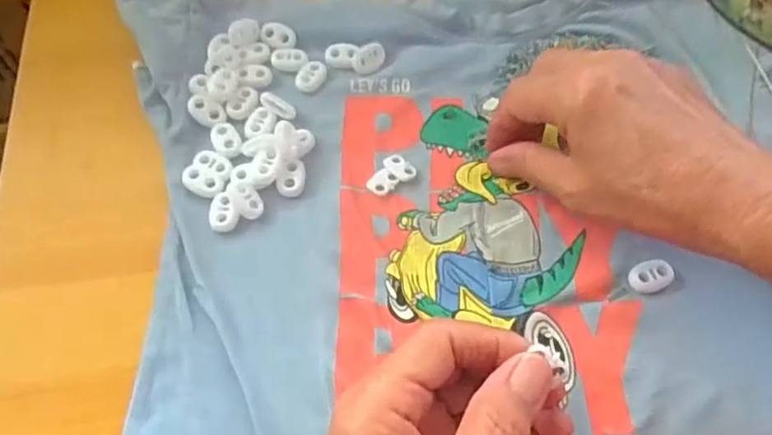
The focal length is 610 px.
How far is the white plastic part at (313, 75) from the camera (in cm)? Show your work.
Endpoints: (295, 77), (326, 77)
Actual size ~ 1.9 cm
Apparent size = 326 - 295 = 31 px
Distance = focal length * actual size / apparent size = 610 * 1.9 / 31 = 37.4 cm
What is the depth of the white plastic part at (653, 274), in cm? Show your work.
Endpoints: (627, 277), (674, 277)
Actual size ~ 2.4 cm
Apparent size = 674 - 627 = 47 px
Distance = focal length * actual size / apparent size = 610 * 2.4 / 47 = 31.1 cm
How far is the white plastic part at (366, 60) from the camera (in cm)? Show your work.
Endpoints: (352, 58), (385, 58)
Actual size ~ 2.0 cm
Apparent size = 385 - 352 = 33 px
Distance = focal length * actual size / apparent size = 610 * 2.0 / 33 = 37.0 cm
